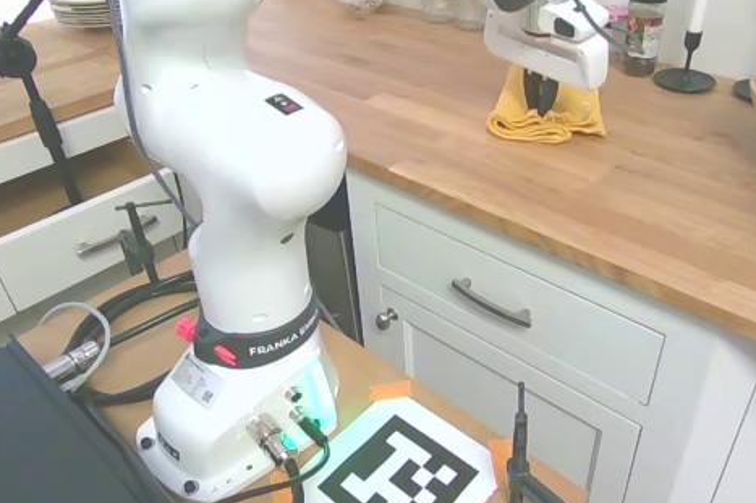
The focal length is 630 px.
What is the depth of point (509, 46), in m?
0.923
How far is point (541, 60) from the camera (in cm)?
89.1
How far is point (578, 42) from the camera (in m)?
0.817
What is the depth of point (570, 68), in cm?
85.9
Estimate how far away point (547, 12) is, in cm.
81.4
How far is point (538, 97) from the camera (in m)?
0.944
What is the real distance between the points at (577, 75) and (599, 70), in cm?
3.1
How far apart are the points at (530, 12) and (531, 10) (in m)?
0.004
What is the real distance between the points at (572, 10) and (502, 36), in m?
0.132
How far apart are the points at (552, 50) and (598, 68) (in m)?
0.070
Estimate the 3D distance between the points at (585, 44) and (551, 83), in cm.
10.6
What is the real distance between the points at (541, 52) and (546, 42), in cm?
1.7
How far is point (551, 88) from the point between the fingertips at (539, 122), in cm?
7.3
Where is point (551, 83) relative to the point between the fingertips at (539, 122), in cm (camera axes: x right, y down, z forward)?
0.4, -4.7, -7.1
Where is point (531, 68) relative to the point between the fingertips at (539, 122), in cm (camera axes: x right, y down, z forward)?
-2.4, -6.8, -7.1
